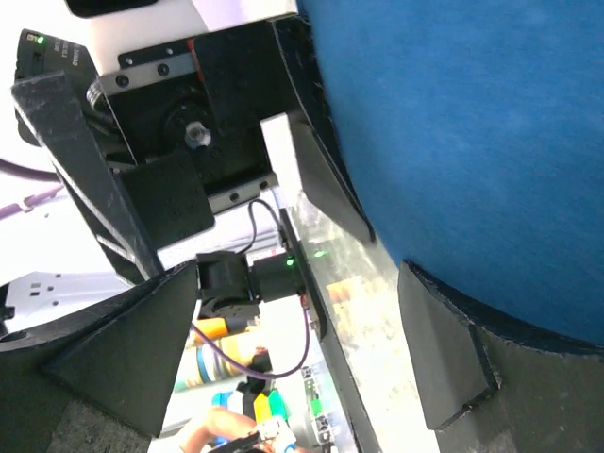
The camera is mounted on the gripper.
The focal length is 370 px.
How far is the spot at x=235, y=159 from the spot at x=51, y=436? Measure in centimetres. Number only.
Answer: 17.4
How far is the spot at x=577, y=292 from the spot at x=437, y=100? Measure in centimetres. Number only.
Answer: 6.0
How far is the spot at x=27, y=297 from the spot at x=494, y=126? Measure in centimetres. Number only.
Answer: 45.9
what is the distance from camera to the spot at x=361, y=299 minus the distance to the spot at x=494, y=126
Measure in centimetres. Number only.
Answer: 18.1
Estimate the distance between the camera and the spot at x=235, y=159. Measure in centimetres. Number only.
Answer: 22.4
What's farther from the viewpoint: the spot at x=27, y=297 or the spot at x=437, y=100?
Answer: spot at x=27, y=297
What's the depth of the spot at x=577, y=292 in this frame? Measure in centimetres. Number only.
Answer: 7.7
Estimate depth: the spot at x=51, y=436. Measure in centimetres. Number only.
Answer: 6.9
